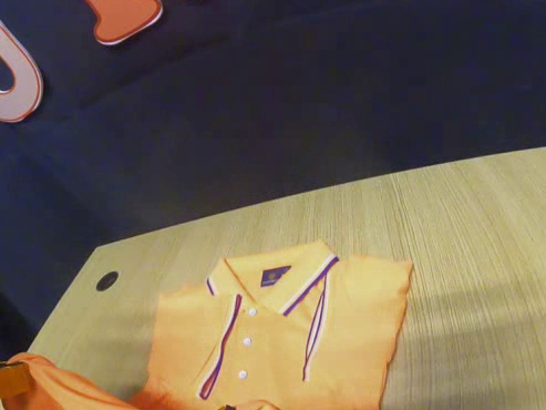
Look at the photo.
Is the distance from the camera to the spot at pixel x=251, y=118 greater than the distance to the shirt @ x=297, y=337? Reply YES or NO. YES
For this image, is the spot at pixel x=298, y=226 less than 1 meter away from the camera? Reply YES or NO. YES
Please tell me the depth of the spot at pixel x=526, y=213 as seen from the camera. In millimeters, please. Looks like 361 millimeters.
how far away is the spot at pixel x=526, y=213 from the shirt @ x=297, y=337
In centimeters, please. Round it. My estimate is 33 centimeters.
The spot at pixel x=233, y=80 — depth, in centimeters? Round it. Approximately 46 centimeters.
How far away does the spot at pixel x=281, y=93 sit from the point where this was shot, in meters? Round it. The depth is 0.47 meters.
